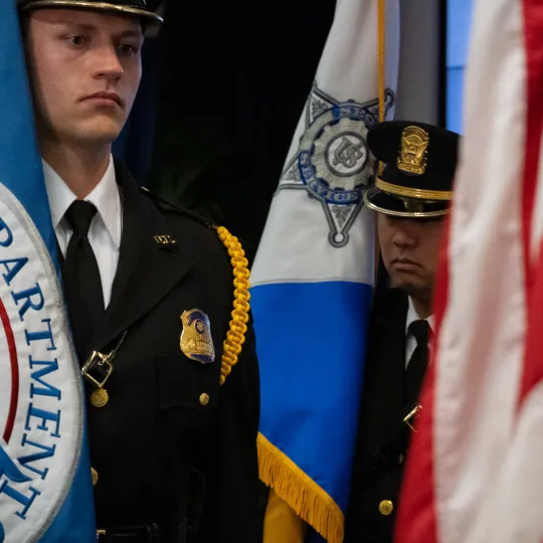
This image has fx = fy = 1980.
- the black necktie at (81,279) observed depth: 2.32m
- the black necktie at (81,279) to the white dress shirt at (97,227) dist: 0.08m
